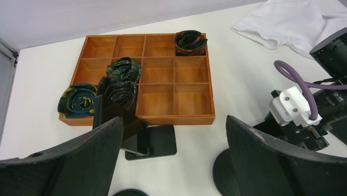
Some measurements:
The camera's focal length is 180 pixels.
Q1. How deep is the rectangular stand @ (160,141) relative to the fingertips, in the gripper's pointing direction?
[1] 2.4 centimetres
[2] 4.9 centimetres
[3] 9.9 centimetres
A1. 3

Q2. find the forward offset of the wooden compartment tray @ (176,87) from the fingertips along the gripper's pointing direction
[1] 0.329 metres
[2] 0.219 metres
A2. 2

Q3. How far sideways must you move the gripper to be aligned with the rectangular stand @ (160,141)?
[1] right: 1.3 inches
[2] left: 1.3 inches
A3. 2

